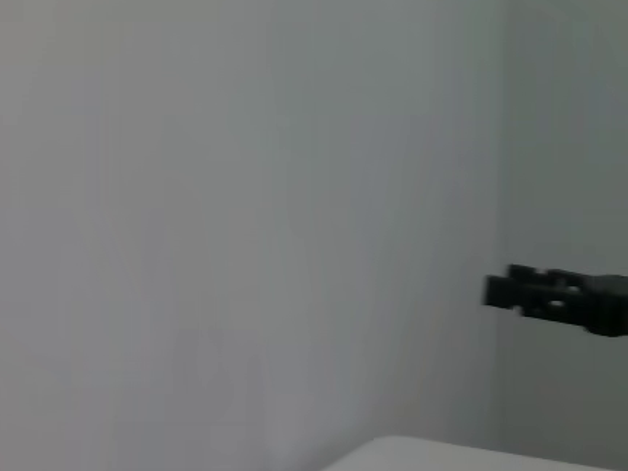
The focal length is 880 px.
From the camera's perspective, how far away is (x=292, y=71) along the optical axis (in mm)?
708

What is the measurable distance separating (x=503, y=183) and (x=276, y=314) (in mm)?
535

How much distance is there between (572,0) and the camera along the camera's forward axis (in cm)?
110.7

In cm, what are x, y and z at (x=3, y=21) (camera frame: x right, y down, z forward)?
(-15.9, -11.0, 45.4)

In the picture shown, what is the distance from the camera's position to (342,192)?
0.795 meters

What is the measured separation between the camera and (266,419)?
708 mm

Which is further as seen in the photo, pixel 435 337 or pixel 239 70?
pixel 435 337

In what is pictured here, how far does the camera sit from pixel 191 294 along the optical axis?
606mm

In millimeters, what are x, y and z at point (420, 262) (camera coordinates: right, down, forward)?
(114, 29, 963)

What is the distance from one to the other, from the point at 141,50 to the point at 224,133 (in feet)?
0.329

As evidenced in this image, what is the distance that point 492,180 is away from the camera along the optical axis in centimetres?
113.0

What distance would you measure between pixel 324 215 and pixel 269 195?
0.307 ft

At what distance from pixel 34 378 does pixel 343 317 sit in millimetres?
381

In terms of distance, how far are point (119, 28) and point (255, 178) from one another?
0.571ft

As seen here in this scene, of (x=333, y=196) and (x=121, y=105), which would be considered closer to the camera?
(x=121, y=105)

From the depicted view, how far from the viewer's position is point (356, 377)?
2.785 feet

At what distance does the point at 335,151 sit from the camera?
2.556 feet

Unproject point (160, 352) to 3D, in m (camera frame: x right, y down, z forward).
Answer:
(-0.102, 0.078, 0.581)

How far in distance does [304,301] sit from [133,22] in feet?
0.975

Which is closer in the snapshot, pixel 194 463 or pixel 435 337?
pixel 194 463

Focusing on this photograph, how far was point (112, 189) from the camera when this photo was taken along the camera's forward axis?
1.733 feet
